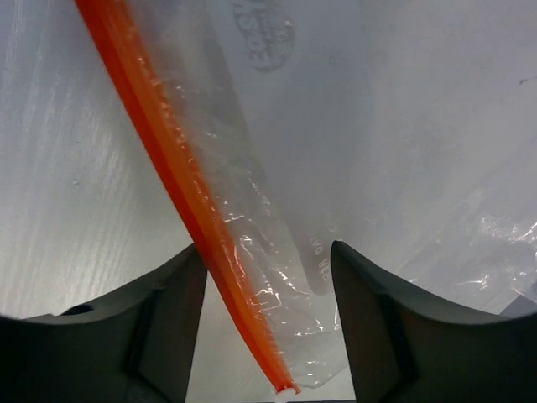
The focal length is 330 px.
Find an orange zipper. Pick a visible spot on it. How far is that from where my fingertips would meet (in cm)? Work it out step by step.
Where the fingertips would meet: pixel (267, 248), depth ≈ 14.9 cm
Orange zipper: pixel (106, 17), depth ≈ 10.2 cm
Ahead = object depth - fingertip depth = 10.2 - 14.9 = -4.7 cm
Right of the fingertips ≈ -5.0 cm
Down from the fingertips ≈ -7.8 cm
Total distance = √(ahead² + right² + down²) = √((-4.7)² + (-5.0)² + (-7.8)²) = 10.4 cm
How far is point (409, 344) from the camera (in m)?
0.064
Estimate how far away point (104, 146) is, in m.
0.129
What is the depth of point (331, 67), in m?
0.134
